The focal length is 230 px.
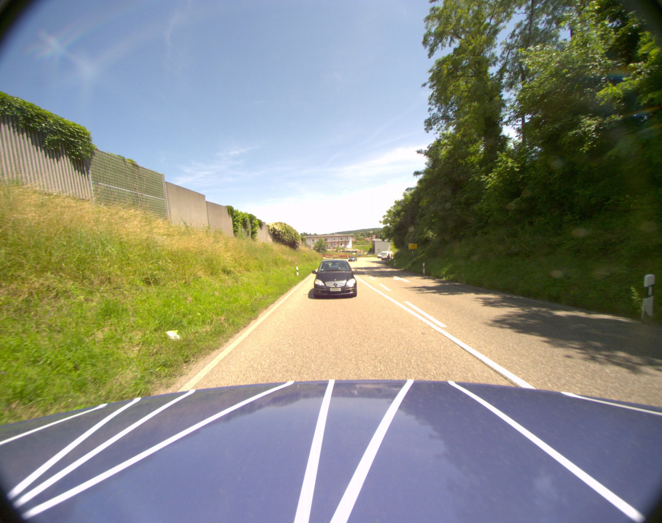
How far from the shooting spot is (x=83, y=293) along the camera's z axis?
4485mm

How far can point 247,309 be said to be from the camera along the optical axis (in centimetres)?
785

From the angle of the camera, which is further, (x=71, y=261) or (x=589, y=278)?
(x=589, y=278)

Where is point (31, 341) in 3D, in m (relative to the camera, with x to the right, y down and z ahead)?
(-4.12, 1.05, 3.18)

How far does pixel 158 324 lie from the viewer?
4.38 metres

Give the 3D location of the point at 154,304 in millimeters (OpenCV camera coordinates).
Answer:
(-4170, 955, 5462)

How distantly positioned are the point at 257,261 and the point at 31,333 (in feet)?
47.5

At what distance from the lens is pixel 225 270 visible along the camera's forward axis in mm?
10788

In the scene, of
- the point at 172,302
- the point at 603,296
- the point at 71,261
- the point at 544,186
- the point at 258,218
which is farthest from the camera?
the point at 258,218

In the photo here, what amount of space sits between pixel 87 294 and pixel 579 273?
530 inches

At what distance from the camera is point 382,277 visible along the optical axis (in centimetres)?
1906

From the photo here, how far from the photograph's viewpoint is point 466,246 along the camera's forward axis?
17602 mm

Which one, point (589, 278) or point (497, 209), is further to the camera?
point (497, 209)

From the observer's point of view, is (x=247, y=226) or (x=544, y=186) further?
(x=247, y=226)

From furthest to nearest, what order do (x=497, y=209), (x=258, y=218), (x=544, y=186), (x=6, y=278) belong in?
(x=258, y=218) > (x=497, y=209) > (x=544, y=186) > (x=6, y=278)

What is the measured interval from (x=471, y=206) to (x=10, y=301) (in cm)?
2299

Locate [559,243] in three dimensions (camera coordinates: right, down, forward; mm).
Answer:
(9238, -839, 9434)

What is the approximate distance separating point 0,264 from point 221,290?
5.42m

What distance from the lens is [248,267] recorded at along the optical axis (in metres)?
14.1

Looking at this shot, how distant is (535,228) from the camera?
11.0 metres

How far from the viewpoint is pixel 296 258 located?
3234 cm

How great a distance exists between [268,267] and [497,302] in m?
15.3

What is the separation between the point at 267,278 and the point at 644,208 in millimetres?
16004
